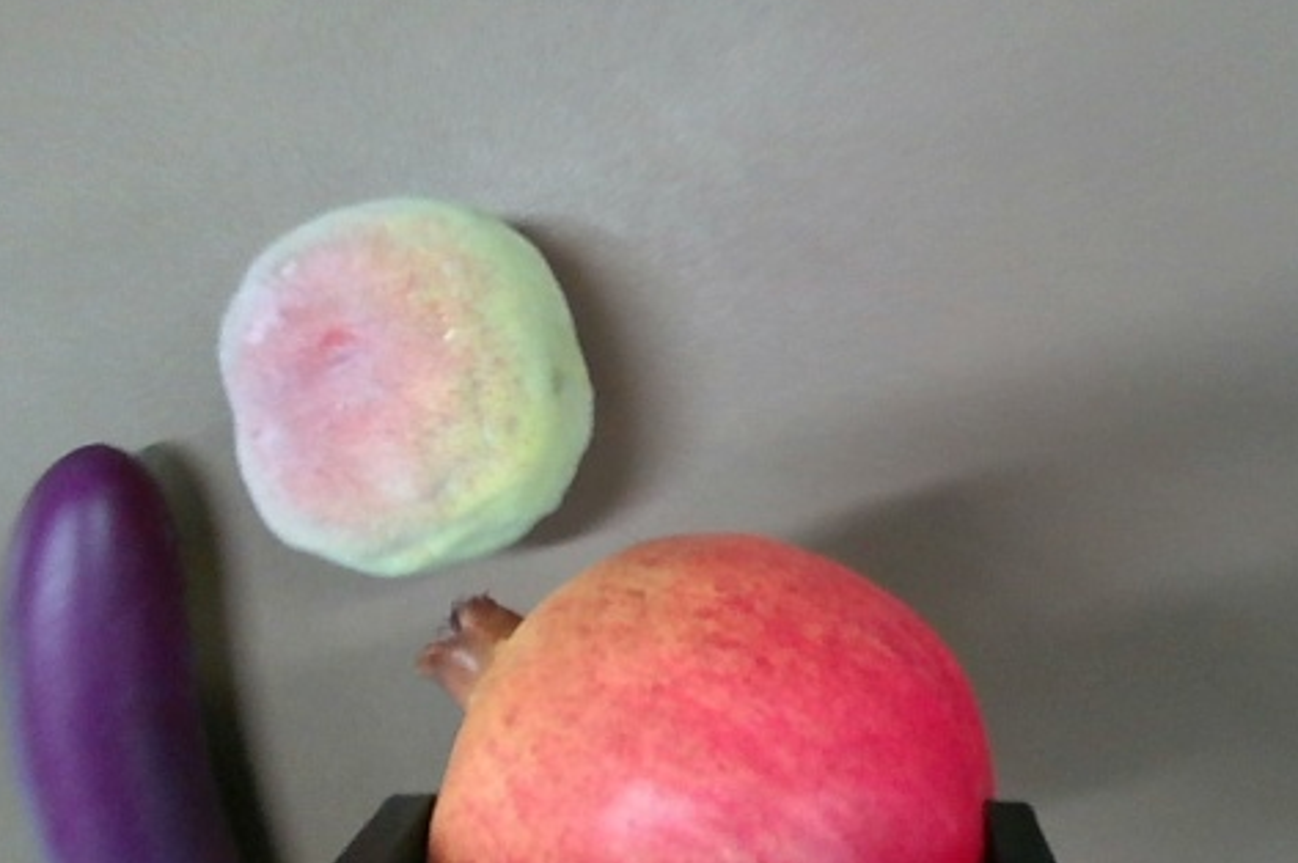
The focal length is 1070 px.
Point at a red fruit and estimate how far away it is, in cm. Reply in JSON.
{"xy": [705, 858], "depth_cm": 12.1}
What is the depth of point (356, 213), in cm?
20.5
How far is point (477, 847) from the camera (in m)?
0.13
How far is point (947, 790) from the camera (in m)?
0.14
